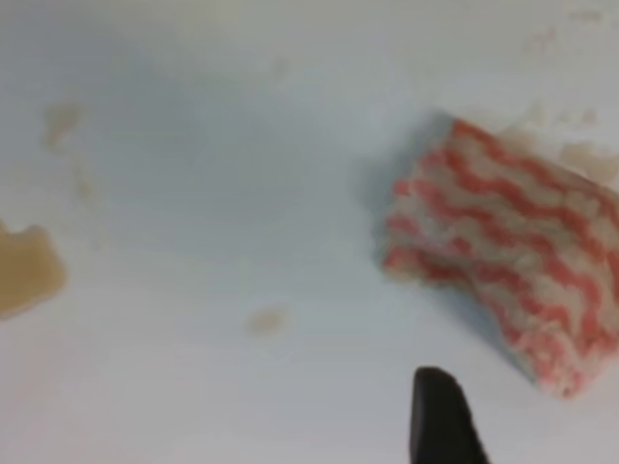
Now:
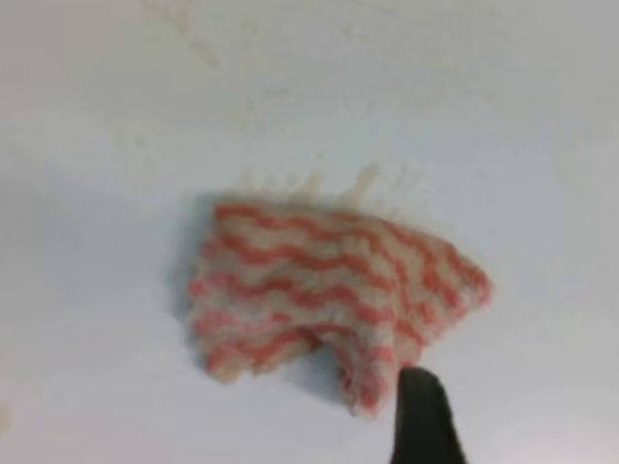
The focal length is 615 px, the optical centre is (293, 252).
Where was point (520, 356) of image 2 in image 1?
out of view
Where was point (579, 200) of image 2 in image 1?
out of view
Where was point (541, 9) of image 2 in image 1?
out of view
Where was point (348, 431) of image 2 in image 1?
[539, 424]
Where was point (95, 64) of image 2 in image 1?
[313, 57]
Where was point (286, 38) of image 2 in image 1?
[502, 12]
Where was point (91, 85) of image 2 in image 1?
[308, 77]
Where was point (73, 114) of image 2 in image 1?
[292, 105]
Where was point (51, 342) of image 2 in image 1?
[264, 305]
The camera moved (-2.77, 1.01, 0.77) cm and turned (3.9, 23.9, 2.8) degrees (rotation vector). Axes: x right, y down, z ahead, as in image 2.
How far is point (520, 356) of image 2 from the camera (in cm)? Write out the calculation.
In image 1: out of view, so can't triangulate
Depth ≈ 26.2 cm
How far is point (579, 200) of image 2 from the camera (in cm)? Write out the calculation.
In image 1: out of view, so can't triangulate
Depth ≈ 28.1 cm
